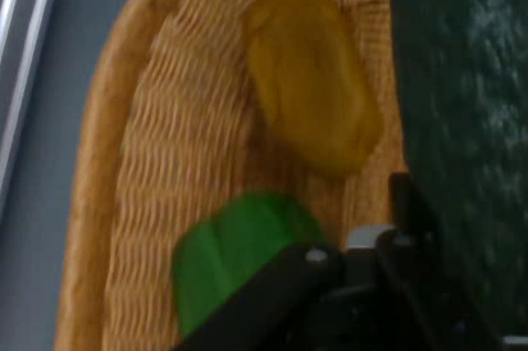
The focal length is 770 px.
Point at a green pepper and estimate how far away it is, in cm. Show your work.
Location: (240, 258)
Opposite edges: (173, 293), (301, 204)
Size in the image = sqrt((301 - 173)**2 + (293 - 204)**2) = 156 px
Actual size ~ 6.5 cm
Distance = focal length * actual size / size in the image = 770 * 6.5 / 156 = 32.1 cm
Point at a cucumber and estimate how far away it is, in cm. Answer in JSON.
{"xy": [464, 53], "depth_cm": 13.7}
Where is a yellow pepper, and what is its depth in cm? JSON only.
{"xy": [312, 91], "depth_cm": 32.6}
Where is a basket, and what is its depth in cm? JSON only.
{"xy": [131, 154], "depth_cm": 35.5}
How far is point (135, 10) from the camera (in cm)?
34.4
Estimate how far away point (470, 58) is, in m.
0.137
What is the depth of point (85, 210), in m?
0.333
